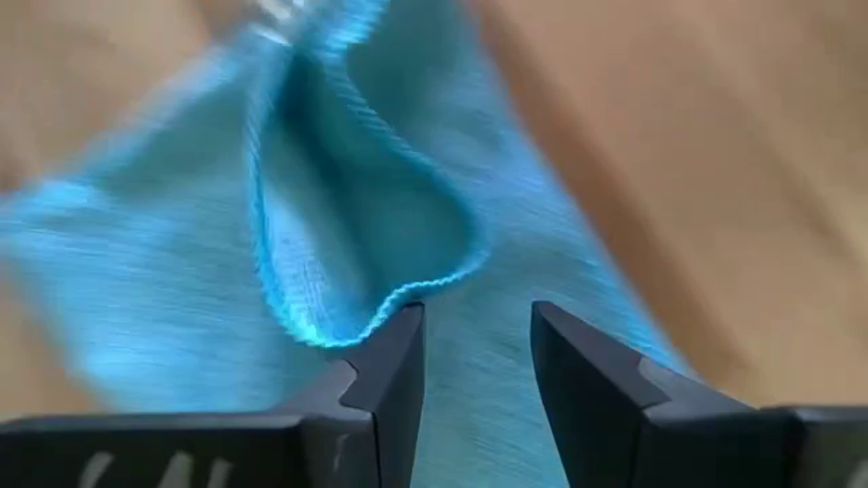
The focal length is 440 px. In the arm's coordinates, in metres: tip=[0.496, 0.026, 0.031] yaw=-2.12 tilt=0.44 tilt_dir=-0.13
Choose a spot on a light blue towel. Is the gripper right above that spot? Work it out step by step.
Light blue towel: at (327, 178)
Going straight down, the gripper lands at: (492, 310)
Gap right in the image ≈ -0.051 m
Gap up in the image ≈ 0.041 m
Image right, in the arm's axes = (cos(yaw), sin(yaw)) = (cos(-2.12), sin(-2.12)) = (-0.522, -0.853)
Image up, in the arm's axes = (-sin(yaw), cos(yaw)) = (0.853, -0.522)
Move = gap right * image right + gap up * image up = -0.051 * (-0.522, -0.853) + 0.041 * (0.853, -0.522) = (0.062, 0.022) m
Target = tip + move = (0.496, 0.026) + (0.062, 0.022) = (0.558, 0.048) m
Distance to move = sqrt(0.062^2 + 0.022^2) = 0.066 m
Lined up (within 0.02 m)? 0.066 >= 0.02, so no
